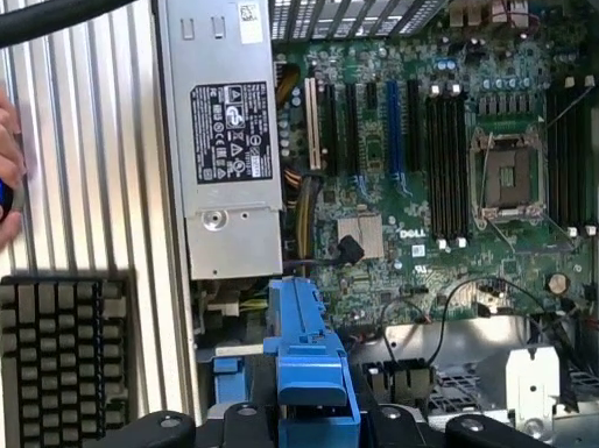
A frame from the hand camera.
> For this image, determine the depth of the point at [297, 211].
About 15.0 in from the camera.
> Depth reading at the point at [389, 126]?
I'd estimate 18.3 in.
> depth of the point at [162, 268]
That's 18.5 in.
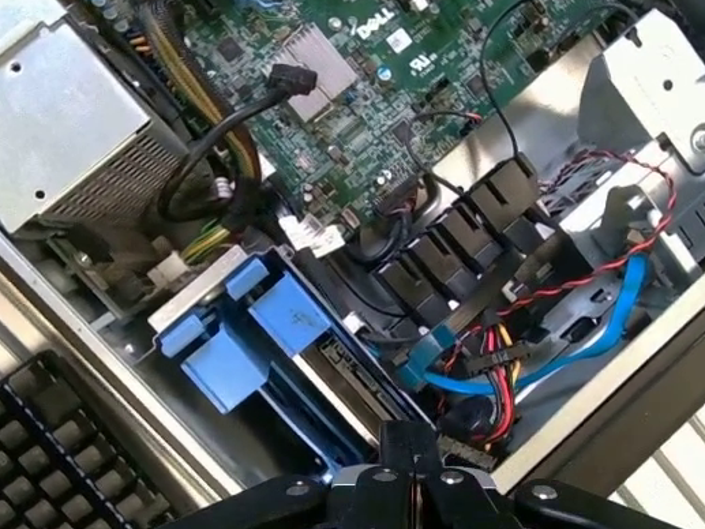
> For this image, determine the depth of the point at [512, 11].
About 13.9 in from the camera.
> Depth reading at the point at [315, 206]?
I'd estimate 13.5 in.
> depth of the point at [663, 123]
That's 11.1 in.
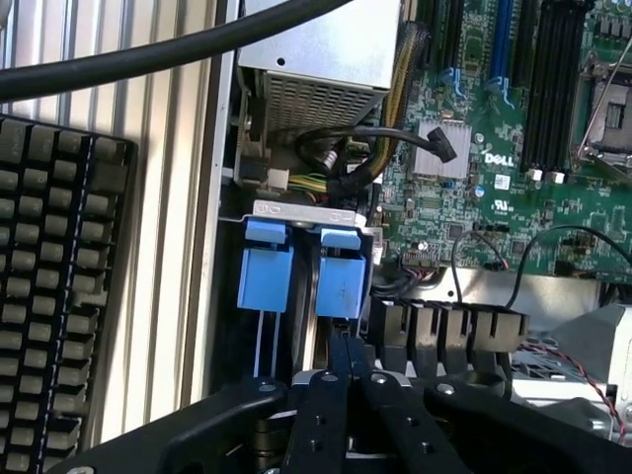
> For this image, determine the depth of the point at [30, 196].
About 10.4 in from the camera.
> Depth reading at the point at [74, 159]?
I'd estimate 10.5 in.
> depth of the point at [466, 54]
That's 12.2 in.
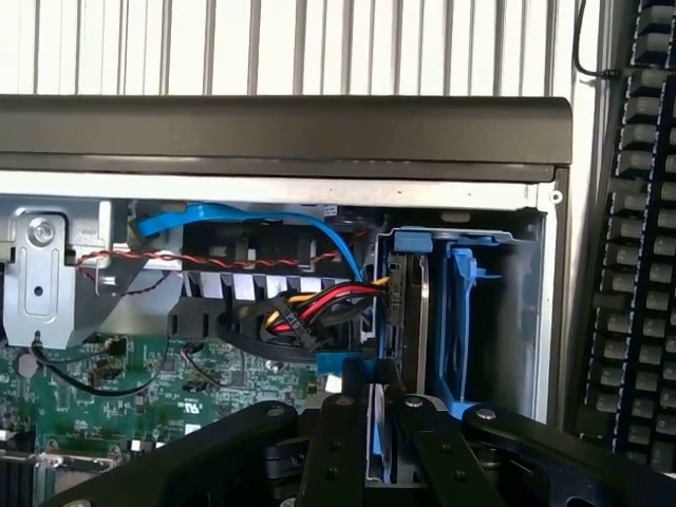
> For this image, determine the depth of the point at [285, 434].
About 3.9 in from the camera.
> Depth reading at the point at [543, 90]?
I'd estimate 13.1 in.
> depth of the point at [135, 474]
That's 3.0 in.
